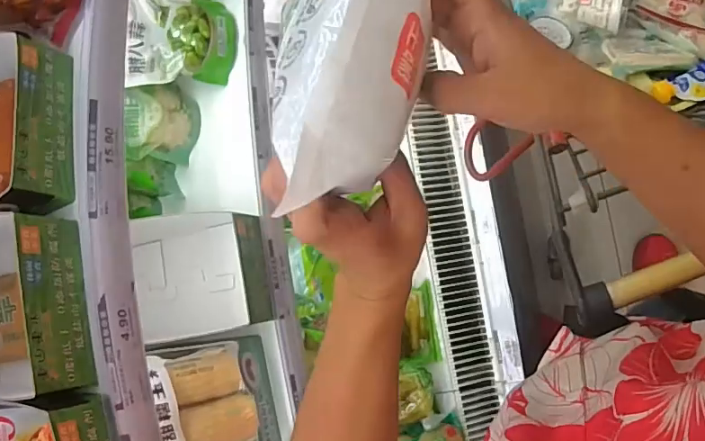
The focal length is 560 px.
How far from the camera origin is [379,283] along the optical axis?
0.358 metres

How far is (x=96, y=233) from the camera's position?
0.412m

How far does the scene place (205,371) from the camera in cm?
60.5

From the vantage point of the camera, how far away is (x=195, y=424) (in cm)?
61.2

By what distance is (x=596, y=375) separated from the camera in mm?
376

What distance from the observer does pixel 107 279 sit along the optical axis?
0.412 metres

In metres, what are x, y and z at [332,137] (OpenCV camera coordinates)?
(-0.008, -0.033, 0.219)

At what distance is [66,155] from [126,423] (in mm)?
218

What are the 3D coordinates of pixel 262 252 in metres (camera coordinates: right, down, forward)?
(-0.112, 0.040, 0.685)

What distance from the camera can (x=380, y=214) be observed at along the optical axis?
0.335 metres

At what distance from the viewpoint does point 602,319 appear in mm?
441

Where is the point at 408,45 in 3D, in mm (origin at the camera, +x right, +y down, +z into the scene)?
(24, -78, 239)

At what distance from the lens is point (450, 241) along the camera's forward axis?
3.299 feet

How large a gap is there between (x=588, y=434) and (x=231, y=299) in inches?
19.80
